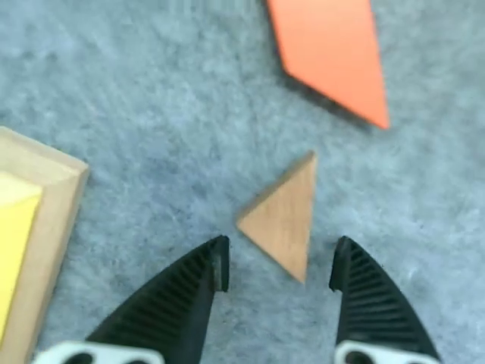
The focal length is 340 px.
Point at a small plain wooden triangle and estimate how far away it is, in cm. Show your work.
Pixel: (283, 220)
Edges: (243, 210), (311, 217)
Size in the image = sqrt((311 - 243)^2 + (217 - 210)^2) = 68 px
Real size: about 2.3 cm
Distance = focal length * real size / size in the image = 340 * 2.3 / 68 = 11.5 cm
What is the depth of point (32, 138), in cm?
11.1
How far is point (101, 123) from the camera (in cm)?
10.9
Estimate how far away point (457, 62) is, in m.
0.10
